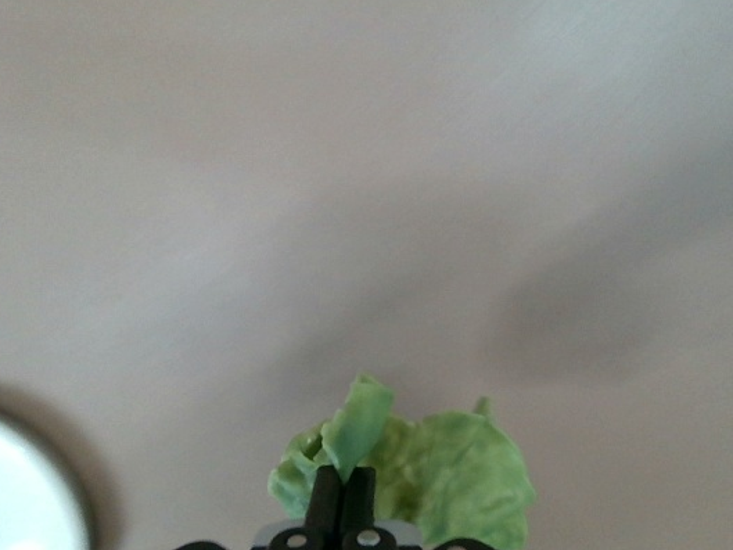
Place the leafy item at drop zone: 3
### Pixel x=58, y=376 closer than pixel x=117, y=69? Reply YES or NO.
NO

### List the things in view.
A leafy green item, a black gripper, a pale rounded object with a dark edge, and a plain greyish surface.

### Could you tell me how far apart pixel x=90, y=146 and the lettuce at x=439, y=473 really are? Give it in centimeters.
Estimated: 29.9 centimeters.

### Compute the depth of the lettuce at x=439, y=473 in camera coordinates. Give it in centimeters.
Roughly 16.0 centimeters.

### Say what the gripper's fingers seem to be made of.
Black plastic, or something similar.

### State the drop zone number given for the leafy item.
The drop zone given is 3.

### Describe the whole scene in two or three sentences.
A black gripper at the bottom edge is at a crinkled, leafy green item that looks like lettuce. Behind it is a plain greyish surface with soft, blurry shadows. Part of a pale, rounded object with a dark rim shows in the lower left corner.

